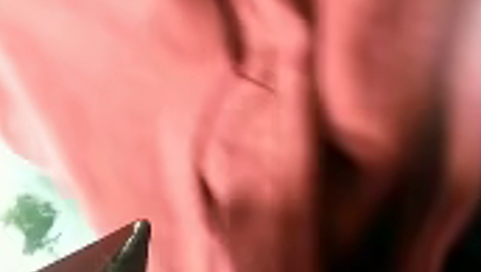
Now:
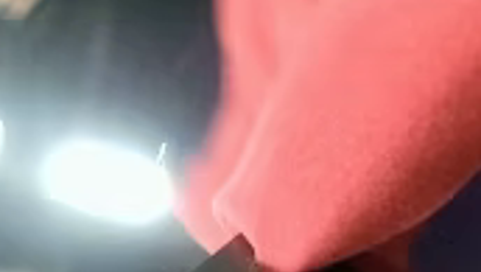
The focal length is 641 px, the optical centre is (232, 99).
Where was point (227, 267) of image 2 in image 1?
on the gripper
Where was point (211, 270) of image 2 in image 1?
on the gripper
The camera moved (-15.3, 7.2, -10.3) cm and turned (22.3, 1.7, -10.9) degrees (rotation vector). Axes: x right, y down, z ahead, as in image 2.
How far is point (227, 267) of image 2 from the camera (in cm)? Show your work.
Same point in image 1: it moves with the camera, so can't triangulate
Depth by eye ≈ 12.9 cm
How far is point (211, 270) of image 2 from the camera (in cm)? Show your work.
Same point in image 1: it moves with the camera, so can't triangulate
Depth by eye ≈ 12.6 cm
